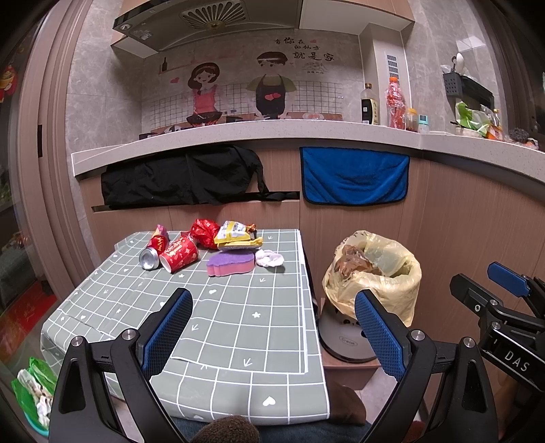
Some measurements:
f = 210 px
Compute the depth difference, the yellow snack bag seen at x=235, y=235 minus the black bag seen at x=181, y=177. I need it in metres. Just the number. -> -0.137
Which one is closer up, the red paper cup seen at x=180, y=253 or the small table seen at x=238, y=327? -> small table
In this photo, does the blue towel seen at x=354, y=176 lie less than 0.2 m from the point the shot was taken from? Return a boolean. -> False
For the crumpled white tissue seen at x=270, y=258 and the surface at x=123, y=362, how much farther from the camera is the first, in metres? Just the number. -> 0.427
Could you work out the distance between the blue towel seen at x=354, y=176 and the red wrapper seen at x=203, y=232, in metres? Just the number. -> 0.461
